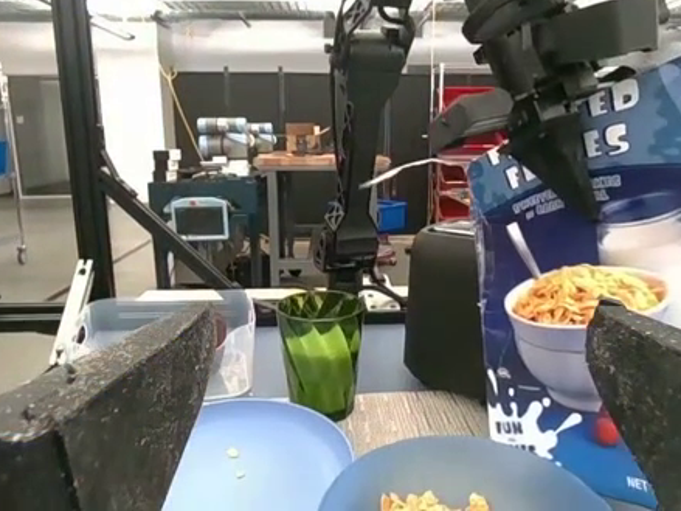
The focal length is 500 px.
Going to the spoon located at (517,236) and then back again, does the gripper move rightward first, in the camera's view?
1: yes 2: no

1

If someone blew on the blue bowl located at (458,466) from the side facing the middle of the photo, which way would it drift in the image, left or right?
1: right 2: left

1

